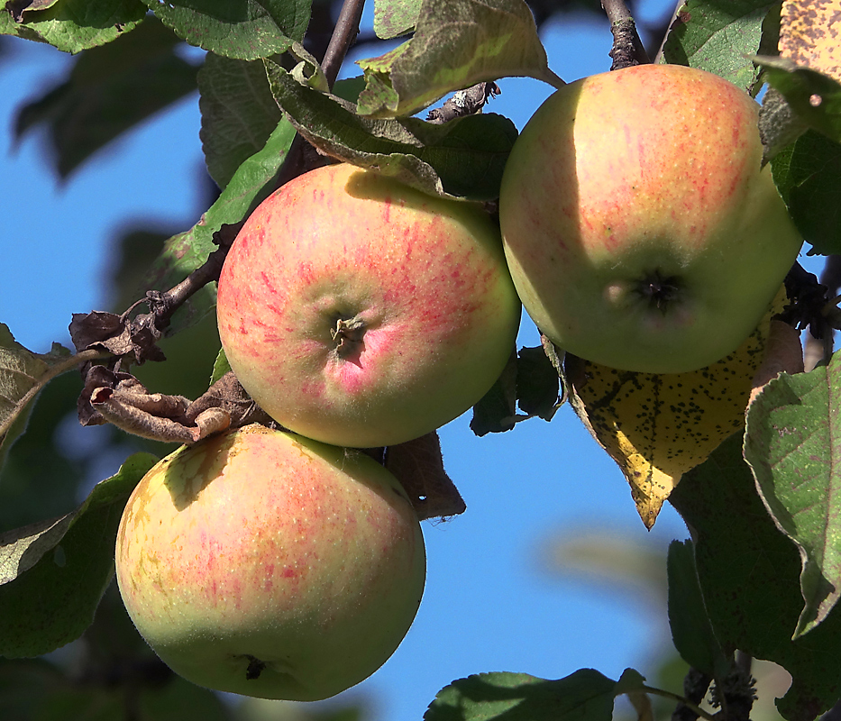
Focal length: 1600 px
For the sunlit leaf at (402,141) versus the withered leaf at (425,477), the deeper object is the withered leaf.
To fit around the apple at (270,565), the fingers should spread 7.2 cm.
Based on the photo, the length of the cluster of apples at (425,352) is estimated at 17.8 cm.
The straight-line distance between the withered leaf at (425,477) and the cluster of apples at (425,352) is 7.2 cm.
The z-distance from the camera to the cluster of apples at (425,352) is 35.2 cm.
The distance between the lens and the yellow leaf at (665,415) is 38.3 cm.
